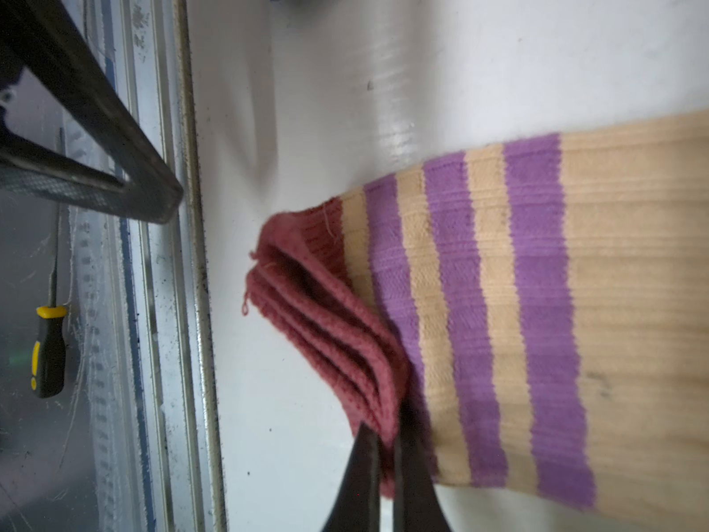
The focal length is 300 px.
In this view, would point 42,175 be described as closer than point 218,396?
Yes

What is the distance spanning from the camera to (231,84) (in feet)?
0.463

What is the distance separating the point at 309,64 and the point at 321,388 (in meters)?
0.121

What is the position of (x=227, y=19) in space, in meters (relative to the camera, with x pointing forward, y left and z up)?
(0.140, 0.057, 0.105)

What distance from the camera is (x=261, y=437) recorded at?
0.148 metres

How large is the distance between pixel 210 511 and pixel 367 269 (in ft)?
0.542

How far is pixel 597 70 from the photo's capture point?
67 mm

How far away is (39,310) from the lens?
0.231 meters

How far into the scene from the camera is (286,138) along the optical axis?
4.95 inches

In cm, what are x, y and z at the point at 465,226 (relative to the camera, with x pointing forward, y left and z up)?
(7.7, -3.0, 1.0)

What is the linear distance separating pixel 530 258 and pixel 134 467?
0.255 metres

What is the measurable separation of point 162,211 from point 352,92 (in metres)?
0.078

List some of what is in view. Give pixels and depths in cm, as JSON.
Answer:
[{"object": "beige sock", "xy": [638, 276], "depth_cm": 5.7}]

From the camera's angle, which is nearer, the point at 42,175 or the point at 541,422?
the point at 541,422

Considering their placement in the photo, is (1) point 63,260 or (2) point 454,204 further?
(1) point 63,260

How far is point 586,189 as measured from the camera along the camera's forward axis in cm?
6.1

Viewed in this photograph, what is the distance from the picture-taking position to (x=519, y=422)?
7.7 centimetres

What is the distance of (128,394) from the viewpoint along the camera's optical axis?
202 millimetres
